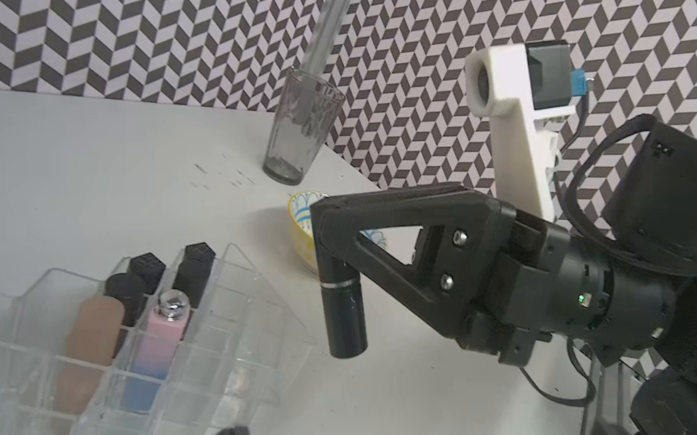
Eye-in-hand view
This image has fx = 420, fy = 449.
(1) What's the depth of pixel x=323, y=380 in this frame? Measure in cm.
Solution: about 38.0 centimetres
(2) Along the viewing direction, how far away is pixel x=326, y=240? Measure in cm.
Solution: about 20.3 centimetres
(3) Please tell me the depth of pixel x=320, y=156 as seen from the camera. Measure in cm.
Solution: about 78.4 centimetres
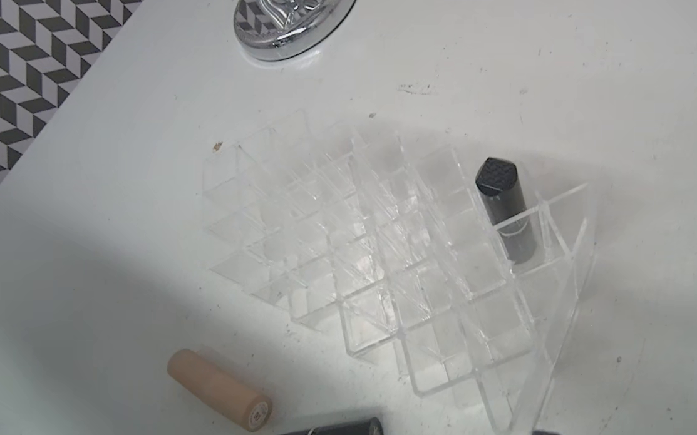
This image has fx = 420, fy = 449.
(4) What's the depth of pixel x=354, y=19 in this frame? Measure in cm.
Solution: about 42.5 centimetres
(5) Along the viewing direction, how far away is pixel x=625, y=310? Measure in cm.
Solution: about 20.9 centimetres
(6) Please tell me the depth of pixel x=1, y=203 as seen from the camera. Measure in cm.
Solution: about 55.1 centimetres
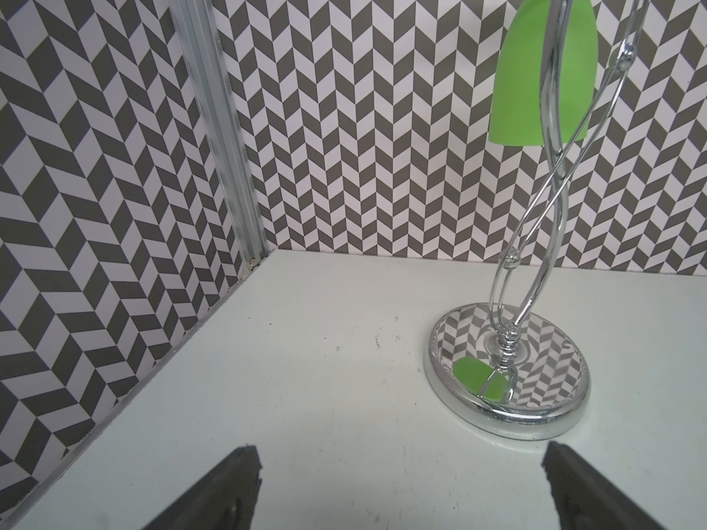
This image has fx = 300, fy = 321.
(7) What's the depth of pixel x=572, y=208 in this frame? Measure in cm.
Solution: about 40.1 centimetres
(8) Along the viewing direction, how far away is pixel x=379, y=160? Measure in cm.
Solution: about 44.3 centimetres
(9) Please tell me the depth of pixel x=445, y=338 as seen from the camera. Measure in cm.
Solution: about 29.3 centimetres
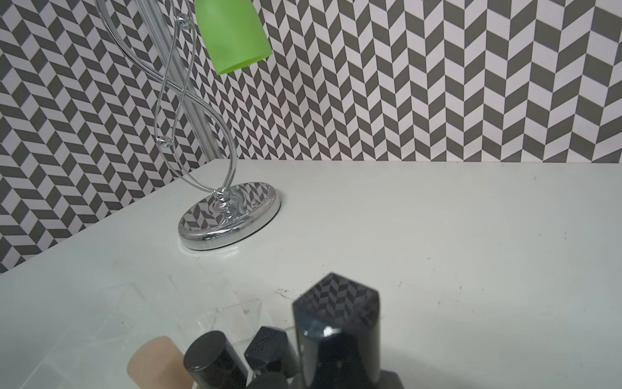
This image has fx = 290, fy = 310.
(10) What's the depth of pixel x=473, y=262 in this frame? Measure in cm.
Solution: about 24.7 centimetres
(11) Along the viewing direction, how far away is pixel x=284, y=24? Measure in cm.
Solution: about 50.6 centimetres
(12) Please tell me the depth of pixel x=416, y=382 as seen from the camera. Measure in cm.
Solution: about 17.1 centimetres
